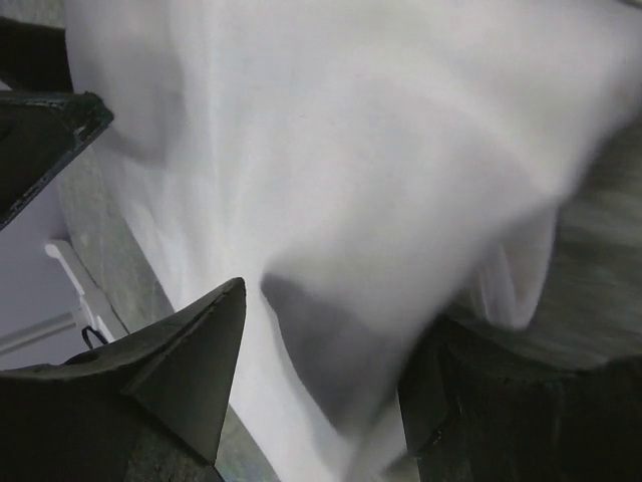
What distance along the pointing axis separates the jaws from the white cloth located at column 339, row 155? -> Approx. 13 mm.
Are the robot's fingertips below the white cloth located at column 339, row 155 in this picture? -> Yes.
